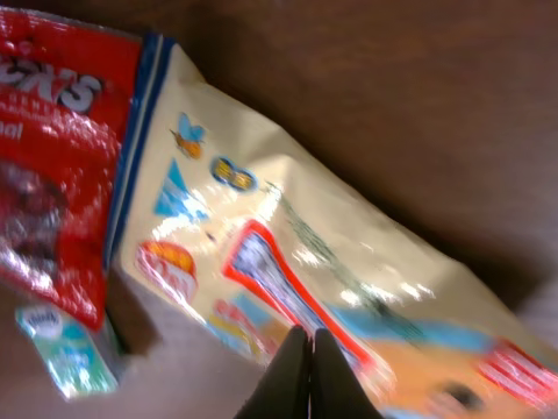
(1) Lateral offset direction of the red bag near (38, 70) relative to the TCP: left or right? Tell me briefly.
Solution: My answer: left.
(2) Should the arm shift up or down, in the image from its camera, to be aimed at the red bag? Answer in a sentence.
Solution: Move up in the image.
(3) How much reach is still needed along the approach axis to get level with the red bag, in millimetres? Tell me briefly.
Solution: Approx. 117 millimetres.
